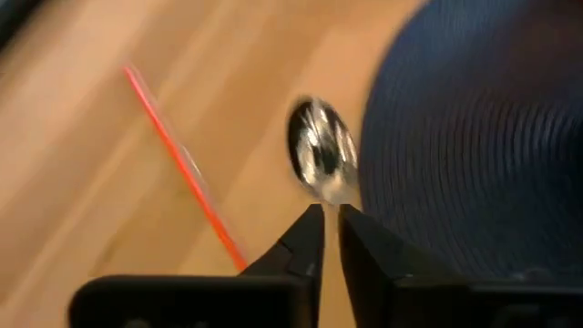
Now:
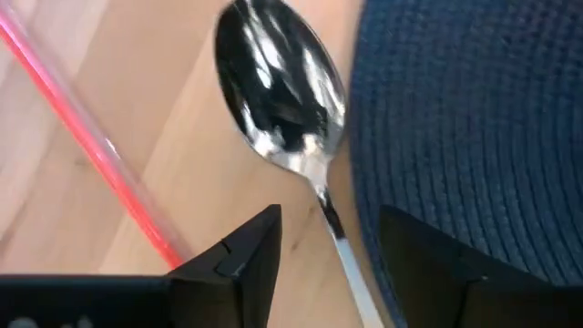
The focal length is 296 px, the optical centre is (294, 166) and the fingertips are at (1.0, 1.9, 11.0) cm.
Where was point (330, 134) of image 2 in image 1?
[349, 172]
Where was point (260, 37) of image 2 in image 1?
[315, 120]
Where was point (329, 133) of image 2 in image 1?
[348, 172]
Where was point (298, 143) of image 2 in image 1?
[328, 180]
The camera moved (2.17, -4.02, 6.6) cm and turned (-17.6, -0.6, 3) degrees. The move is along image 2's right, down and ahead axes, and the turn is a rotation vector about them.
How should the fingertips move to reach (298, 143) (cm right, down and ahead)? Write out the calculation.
Match in image 1: (328, 180)
Lens distortion: small
Corrected for the turn = (328, 180) rotated by (17.6, 0.6, -3) degrees = (331, 85)
Shift in y = 85 - 143 = -58 px
Pixels from centre = 85 - 166 = -81 px
Depth = (focal length * move down - pixels from centre * move ahead) / shift = (296 * (-4.02) - (-81) * 6.6) / (-58) = (-1189.92 - (-534.6)) / (-58) = -655.32 / (-58) = 11.3 cm
Right of the camera = (x - centre x) * depth / focal length = (298 - 294) * 11.3 / 296 = 0.2 cm
Down from the camera = (y - centre y) * depth / focal length = (143 - 166) * 11.3 / 296 = -0.9 cm
From the fingertips = (right, down, depth) - fingertips = (0.2, -0.9, 11.3) - (1.0, 1.9, 11.0) = (-0.8, -2.8, 0.3) cm
Between the fingers? no
